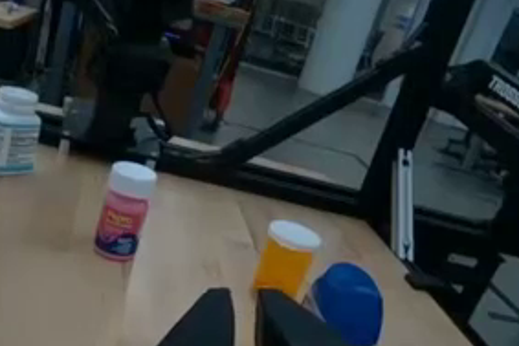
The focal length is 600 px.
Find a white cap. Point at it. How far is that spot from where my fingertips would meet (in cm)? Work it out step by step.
Where the fingertips would meet: pixel (253, 321), depth ≈ 11.0 cm
White cap: pixel (290, 233), depth ≈ 49.7 cm
Ahead = object depth - fingertip depth = 49.7 - 11.0 = 38.7 cm
Right of the fingertips ≈ 6.7 cm
Down from the fingertips ≈ -0.6 cm
Straight-line distance = √(ahead² + right² + down²) = √(38.7² + 6.7² + (-0.6)²) = 39.3 cm
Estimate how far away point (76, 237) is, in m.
0.526
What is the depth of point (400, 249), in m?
0.727
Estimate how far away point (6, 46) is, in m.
2.388
